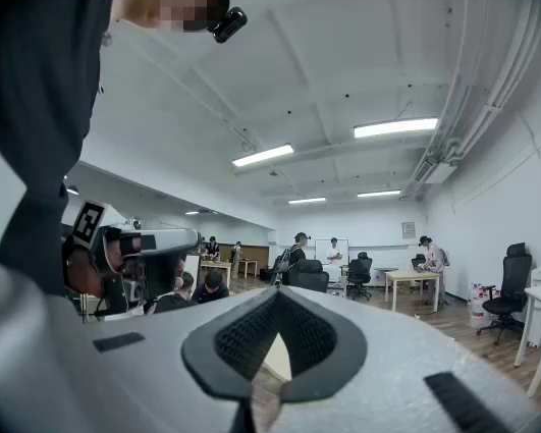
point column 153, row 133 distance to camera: 2.6 metres
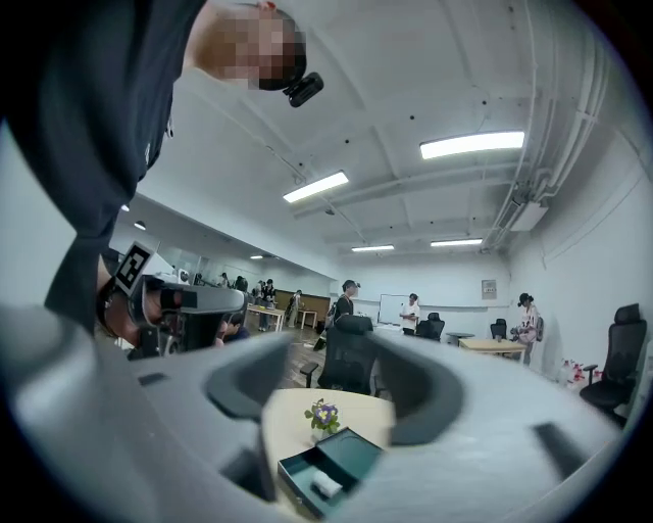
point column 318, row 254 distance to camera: 5.3 metres
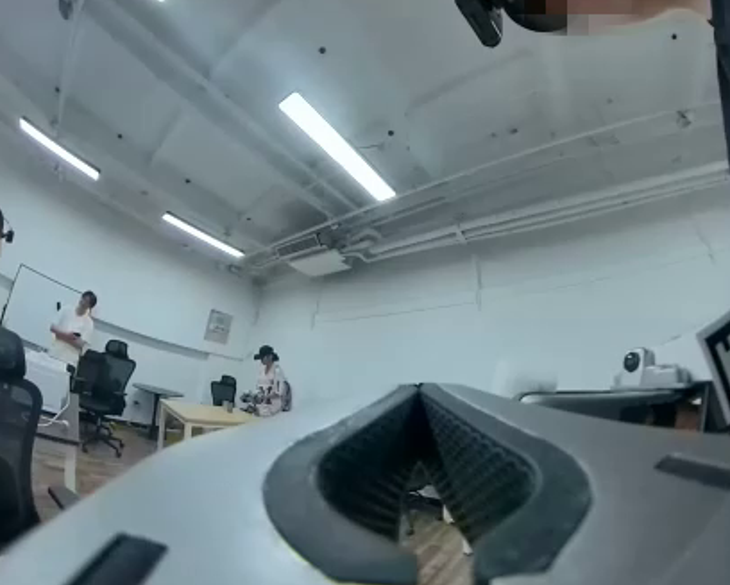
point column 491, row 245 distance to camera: 3.0 metres
